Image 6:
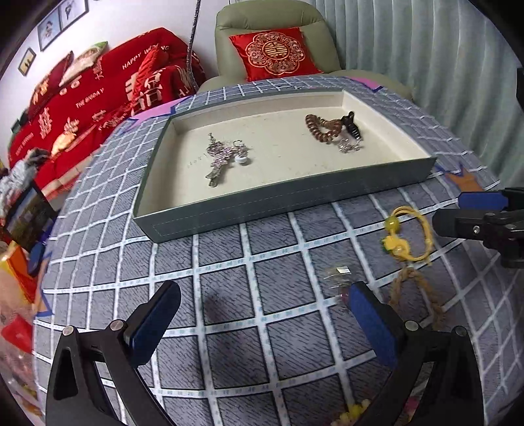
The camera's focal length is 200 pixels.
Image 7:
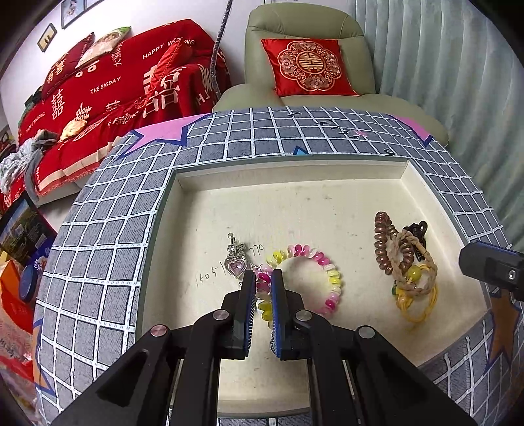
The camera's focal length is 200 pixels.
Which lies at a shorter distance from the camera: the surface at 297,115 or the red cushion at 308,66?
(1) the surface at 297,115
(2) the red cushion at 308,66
(1)
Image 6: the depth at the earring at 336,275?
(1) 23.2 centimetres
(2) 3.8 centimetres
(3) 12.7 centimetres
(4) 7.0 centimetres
(3)
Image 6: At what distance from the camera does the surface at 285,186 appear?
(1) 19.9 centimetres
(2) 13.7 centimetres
(2)
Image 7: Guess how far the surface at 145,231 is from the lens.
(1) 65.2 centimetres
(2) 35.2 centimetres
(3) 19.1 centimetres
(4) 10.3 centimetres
(3)
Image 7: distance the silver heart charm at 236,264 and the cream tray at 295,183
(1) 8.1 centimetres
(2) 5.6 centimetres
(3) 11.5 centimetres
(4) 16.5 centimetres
(3)
